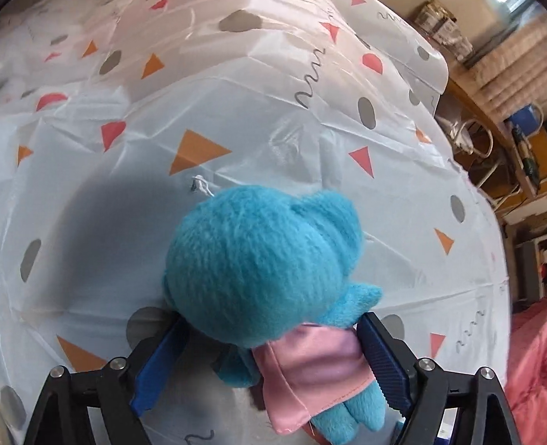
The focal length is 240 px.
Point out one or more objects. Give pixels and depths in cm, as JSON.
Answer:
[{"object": "pink dress", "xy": [309, 369], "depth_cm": 8.9}, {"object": "turquoise plush toy", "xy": [267, 263], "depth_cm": 6.7}]

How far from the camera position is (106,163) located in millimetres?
102

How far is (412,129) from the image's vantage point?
0.235 metres

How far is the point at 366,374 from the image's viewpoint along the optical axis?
93 mm

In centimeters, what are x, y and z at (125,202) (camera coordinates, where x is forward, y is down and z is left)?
(10.8, -1.2, 7.7)

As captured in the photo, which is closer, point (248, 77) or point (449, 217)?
point (248, 77)

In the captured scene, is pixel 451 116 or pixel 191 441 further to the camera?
pixel 451 116

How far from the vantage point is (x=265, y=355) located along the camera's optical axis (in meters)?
0.090

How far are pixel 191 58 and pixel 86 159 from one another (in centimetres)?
9.4

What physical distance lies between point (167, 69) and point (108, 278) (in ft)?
0.462

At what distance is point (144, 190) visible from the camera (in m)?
0.112

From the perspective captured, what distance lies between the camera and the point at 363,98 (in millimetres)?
192

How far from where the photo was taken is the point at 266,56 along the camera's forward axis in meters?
0.126

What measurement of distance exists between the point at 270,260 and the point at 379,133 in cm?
19.2

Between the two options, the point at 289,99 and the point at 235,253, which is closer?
the point at 235,253

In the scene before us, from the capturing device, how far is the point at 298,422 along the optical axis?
8.3cm

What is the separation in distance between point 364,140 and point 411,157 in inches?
2.61

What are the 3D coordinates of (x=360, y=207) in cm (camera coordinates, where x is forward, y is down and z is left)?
(16.2, -1.2, -6.2)
